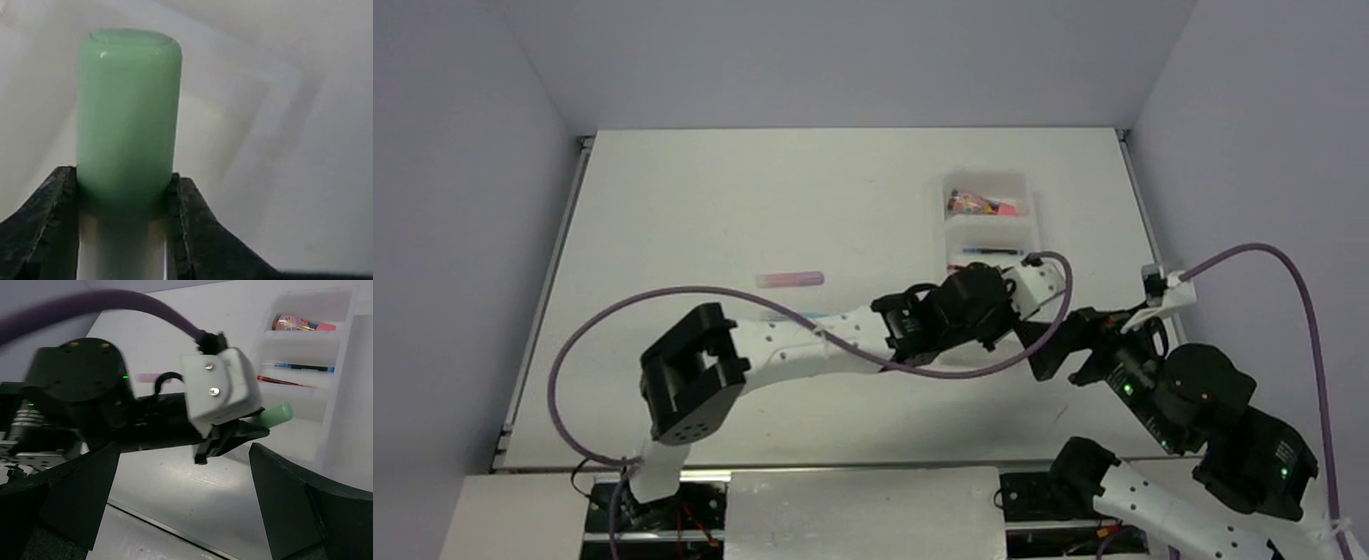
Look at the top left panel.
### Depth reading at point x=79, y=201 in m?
0.138

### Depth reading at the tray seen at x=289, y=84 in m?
0.222

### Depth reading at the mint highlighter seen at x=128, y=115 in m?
0.128

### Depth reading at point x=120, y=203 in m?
0.137

